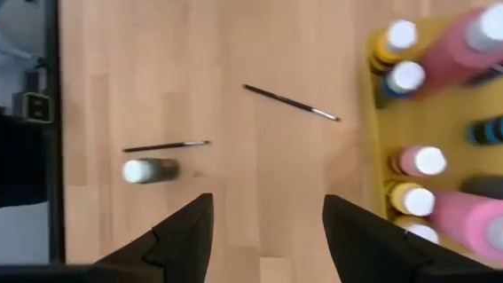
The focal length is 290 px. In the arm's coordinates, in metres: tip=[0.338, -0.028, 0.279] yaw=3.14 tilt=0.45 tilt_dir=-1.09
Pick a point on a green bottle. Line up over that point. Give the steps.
Green bottle: pixel (145, 171)
Where the gripper would land: (299, 178)
Error right in the image: about -0.177 m
Error up in the image: about 0.010 m
Image right, in the arm's axes = (cos(yaw), sin(yaw)) = (cos(3.14), sin(3.14)) = (-1.000, 0.002)
Image up, in the arm's axes = (-sin(yaw), cos(yaw)) = (-0.002, -1.000)
Move = error right * image right + error up * image up = -0.177 * (-1.000, 0.002) + 0.010 * (-0.002, -1.000) = (0.177, -0.010) m
New position = tip + move = (0.338, -0.028) + (0.177, -0.010) = (0.515, -0.038) m
Distance to move = sqrt(0.177^2 + (-0.010)^2) = 0.177 m
Lined up before the move (within 0.02 m)? 0.177 >= 0.02, so no
